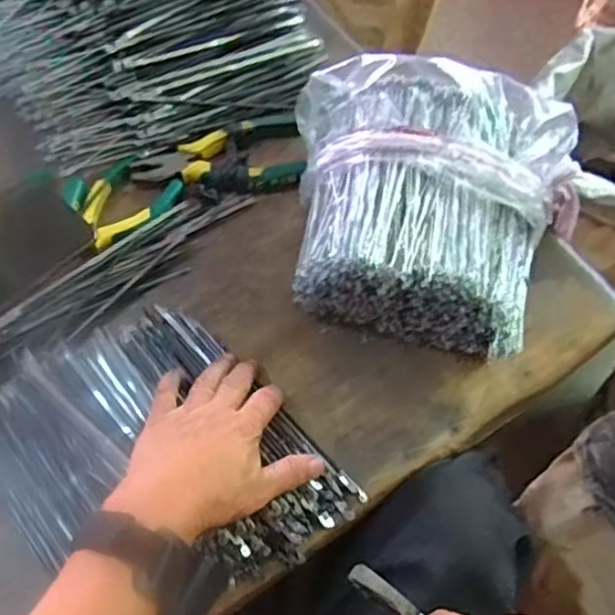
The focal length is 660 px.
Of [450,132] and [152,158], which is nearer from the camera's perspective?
[450,132]

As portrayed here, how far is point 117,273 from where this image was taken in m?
0.53

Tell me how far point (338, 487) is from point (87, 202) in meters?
0.32

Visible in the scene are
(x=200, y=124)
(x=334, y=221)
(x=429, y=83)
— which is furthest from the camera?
(x=200, y=124)

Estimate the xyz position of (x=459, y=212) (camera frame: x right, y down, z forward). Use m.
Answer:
(0.105, -0.062, 0.490)

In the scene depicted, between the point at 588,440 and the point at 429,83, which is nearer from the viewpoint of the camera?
the point at 429,83

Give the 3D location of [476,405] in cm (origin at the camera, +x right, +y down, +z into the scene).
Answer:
(12.9, 7.8, 51.0)

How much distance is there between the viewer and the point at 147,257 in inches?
21.30

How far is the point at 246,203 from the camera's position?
0.58m

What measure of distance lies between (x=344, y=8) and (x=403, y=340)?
0.81m

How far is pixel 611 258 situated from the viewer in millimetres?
900

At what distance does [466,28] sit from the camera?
1639mm

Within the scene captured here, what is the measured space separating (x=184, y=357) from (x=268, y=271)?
0.11 m

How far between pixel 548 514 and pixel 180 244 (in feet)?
1.40

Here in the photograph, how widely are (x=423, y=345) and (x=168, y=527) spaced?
265 millimetres

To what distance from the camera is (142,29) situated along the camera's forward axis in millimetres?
573

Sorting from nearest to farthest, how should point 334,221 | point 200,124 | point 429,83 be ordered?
point 334,221 < point 429,83 < point 200,124

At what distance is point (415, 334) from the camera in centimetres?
51.7

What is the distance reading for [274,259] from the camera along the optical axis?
1.813 feet

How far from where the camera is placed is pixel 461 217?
0.49 meters

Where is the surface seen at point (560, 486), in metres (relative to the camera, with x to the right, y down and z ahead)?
(0.239, 0.173, 0.621)

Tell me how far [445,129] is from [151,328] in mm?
265

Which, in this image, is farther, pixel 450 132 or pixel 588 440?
pixel 588 440
